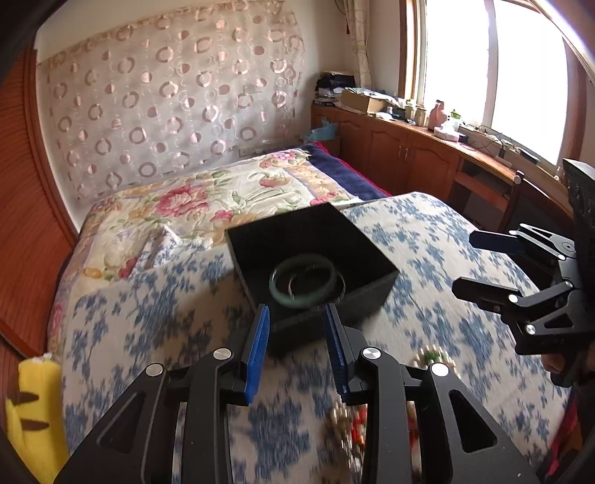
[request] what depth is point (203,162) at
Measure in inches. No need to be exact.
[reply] About 70 inches
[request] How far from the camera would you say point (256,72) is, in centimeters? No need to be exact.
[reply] About 146 centimeters
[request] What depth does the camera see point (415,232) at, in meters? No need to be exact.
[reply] About 0.32 meters
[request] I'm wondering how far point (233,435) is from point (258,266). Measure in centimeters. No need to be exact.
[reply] About 18 centimeters
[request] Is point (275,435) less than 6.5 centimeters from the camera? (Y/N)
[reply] N
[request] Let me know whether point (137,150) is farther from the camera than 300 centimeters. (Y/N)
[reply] N
